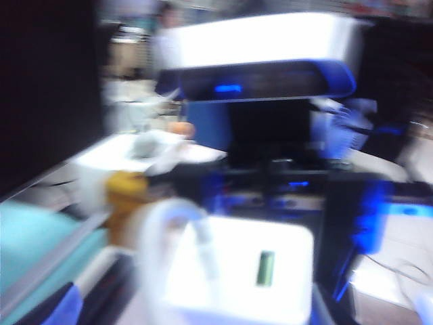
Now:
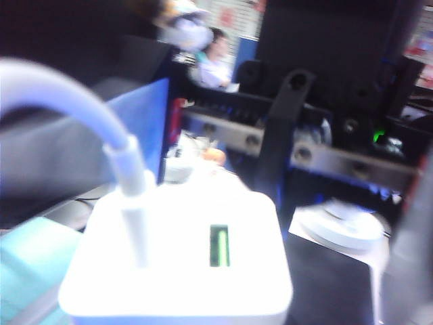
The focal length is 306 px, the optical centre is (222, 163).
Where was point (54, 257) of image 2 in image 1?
[31, 238]
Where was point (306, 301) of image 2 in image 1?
hidden
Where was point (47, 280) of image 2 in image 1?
[27, 260]
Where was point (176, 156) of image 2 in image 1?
[143, 131]
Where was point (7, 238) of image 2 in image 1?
out of view
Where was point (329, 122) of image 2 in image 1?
hidden
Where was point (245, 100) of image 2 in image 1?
moved
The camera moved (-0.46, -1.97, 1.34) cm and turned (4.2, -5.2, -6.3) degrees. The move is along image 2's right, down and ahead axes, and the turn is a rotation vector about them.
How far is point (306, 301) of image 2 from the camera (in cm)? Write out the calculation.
Match in image 1: hidden, so can't triangulate
Depth by eye: about 54.3 cm
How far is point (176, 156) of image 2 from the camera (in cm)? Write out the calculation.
Match in image 1: (143, 131)
Lens distortion: small
Corrected for the turn = (143, 131) rotated by (-4.2, 5.2, 6.3) degrees = (175, 147)
Parallax in y = 147 - 156 = -9 px, too small to triangulate
Depth by eye: about 73.8 cm
